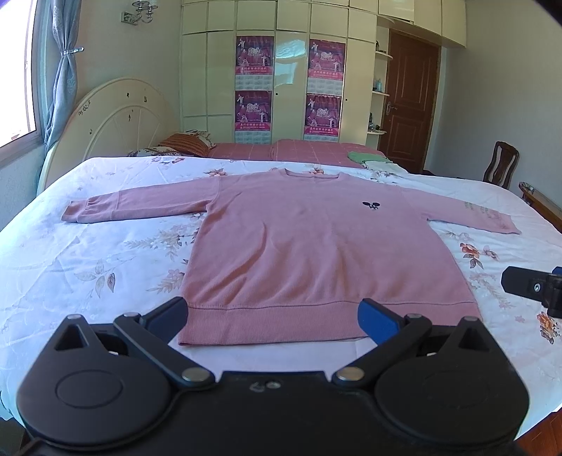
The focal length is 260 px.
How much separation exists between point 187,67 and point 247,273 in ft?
8.731

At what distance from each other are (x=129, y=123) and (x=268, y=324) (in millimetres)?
1664

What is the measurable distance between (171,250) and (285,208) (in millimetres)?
254

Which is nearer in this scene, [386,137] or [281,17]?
[281,17]

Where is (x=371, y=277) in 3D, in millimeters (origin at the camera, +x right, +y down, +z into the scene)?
(148, 59, 385)

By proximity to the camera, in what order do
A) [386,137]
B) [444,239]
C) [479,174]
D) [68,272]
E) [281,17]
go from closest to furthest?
[68,272] → [444,239] → [281,17] → [479,174] → [386,137]

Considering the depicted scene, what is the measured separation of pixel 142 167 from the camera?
72.8 cm

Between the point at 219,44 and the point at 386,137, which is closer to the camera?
the point at 219,44

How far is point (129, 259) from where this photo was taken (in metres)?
0.394

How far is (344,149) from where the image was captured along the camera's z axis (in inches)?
79.84

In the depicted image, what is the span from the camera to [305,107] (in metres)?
2.507

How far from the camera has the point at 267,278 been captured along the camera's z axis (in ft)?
1.234

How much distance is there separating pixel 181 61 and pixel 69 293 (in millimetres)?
2684

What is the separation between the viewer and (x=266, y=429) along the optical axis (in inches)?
1.77

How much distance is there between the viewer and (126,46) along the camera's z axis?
46.34 inches

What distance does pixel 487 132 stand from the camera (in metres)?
2.038

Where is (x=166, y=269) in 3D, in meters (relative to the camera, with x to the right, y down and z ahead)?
(-0.168, 0.047, 0.383)

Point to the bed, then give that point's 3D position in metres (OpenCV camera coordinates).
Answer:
[88,266], at (-0.323, 0.047, 0.370)
